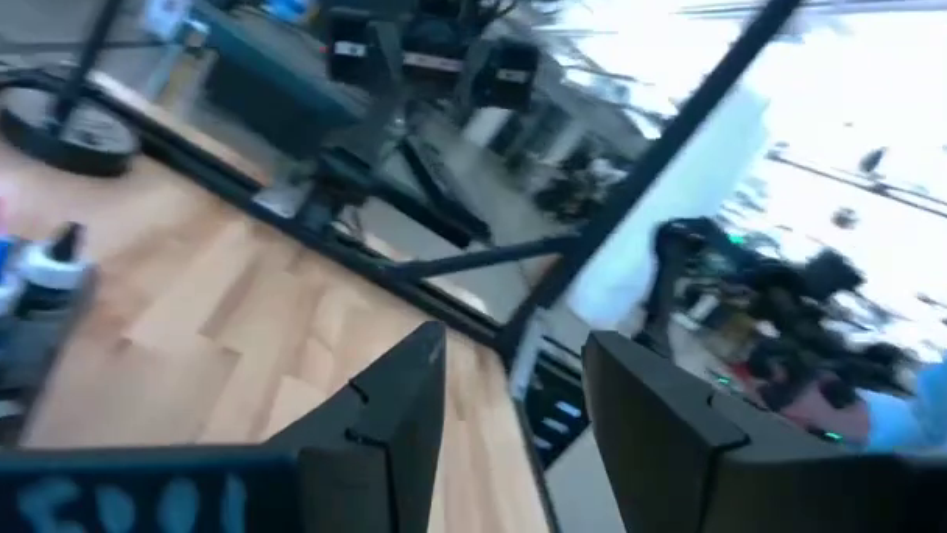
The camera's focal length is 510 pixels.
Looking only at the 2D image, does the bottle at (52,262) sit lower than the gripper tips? No.
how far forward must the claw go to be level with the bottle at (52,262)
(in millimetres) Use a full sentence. Along where the gripper points, the separation between its tips and the bottle at (52,262) is 176 millimetres.
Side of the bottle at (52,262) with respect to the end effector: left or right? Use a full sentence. Aligning the TCP with the bottle at (52,262) requires a shift to the left.
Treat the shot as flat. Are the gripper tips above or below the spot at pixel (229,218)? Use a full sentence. The gripper tips appear below the spot at pixel (229,218) in the shot.
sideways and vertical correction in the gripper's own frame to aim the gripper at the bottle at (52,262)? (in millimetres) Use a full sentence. In gripper coordinates, pointing the fingers straight at the bottle at (52,262) calls for a shift of 258 millimetres to the left and 47 millimetres down.
